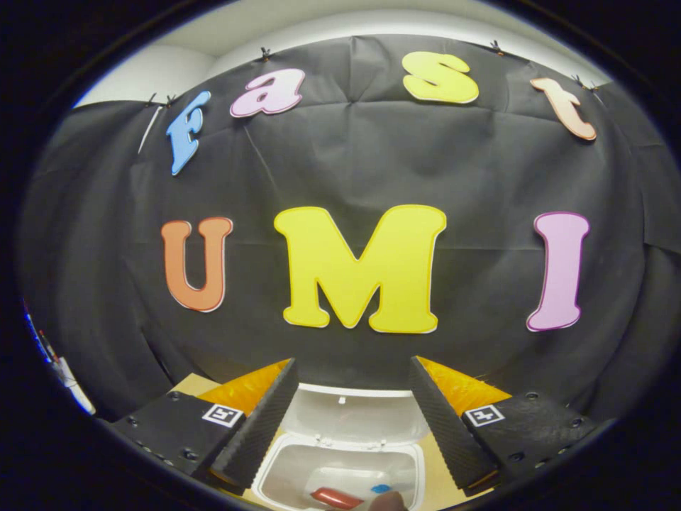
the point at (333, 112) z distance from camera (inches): 17.6
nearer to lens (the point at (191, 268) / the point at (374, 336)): point at (374, 336)
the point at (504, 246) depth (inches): 14.6
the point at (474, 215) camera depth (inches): 15.3
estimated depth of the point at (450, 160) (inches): 15.5
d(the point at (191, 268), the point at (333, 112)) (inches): 23.8
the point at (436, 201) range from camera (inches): 16.1
